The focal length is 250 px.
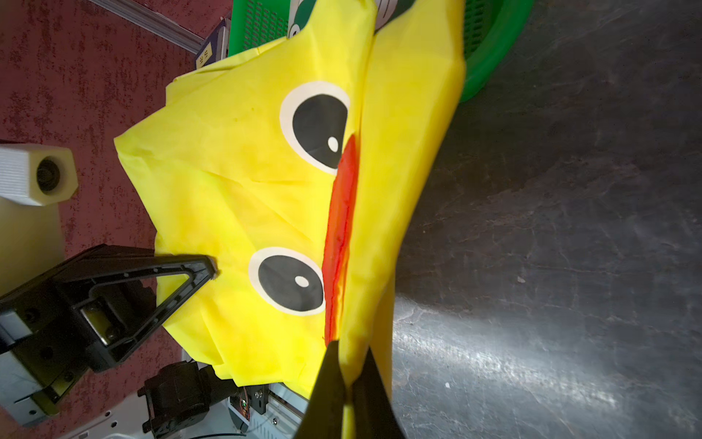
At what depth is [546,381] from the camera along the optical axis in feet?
0.68

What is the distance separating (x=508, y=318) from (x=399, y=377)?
0.451ft

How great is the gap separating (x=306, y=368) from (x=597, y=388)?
0.728 ft

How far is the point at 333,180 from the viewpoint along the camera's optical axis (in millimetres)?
143

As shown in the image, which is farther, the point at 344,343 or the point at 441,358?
the point at 441,358

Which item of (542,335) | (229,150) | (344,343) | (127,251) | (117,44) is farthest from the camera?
(117,44)

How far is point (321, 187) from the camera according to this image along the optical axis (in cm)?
14.9

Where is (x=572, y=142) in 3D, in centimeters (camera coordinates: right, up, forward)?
(18.6, 5.7, 20.2)

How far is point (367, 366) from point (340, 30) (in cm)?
12.4

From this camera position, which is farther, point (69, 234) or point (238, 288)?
point (69, 234)

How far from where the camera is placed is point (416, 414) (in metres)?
0.27

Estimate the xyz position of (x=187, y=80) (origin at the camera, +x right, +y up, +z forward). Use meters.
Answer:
(-0.105, 0.083, 0.161)

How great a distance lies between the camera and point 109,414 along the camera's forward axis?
1.137ft

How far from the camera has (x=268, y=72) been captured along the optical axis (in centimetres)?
13.6

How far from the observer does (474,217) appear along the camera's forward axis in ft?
0.81

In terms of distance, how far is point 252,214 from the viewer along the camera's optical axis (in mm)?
164

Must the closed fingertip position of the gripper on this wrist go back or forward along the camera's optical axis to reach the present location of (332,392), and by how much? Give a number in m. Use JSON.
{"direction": "back", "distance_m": 0.026}

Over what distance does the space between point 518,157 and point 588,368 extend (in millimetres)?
167

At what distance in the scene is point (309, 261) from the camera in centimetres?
16.6

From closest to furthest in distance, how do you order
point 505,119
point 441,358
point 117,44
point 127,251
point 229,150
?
1. point 229,150
2. point 127,251
3. point 505,119
4. point 441,358
5. point 117,44

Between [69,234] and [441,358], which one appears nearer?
[441,358]

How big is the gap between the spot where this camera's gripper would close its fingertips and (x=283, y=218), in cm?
9.4

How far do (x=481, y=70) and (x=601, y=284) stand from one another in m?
0.18

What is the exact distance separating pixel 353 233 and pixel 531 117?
232 millimetres

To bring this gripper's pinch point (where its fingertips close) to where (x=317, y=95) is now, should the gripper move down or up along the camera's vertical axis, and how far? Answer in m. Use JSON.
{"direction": "up", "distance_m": 0.111}

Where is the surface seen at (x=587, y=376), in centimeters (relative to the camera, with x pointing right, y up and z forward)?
(18.8, -11.6, 19.2)

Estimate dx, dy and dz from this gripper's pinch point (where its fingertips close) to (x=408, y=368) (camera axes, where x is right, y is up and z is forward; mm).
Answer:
(71, -111, 185)
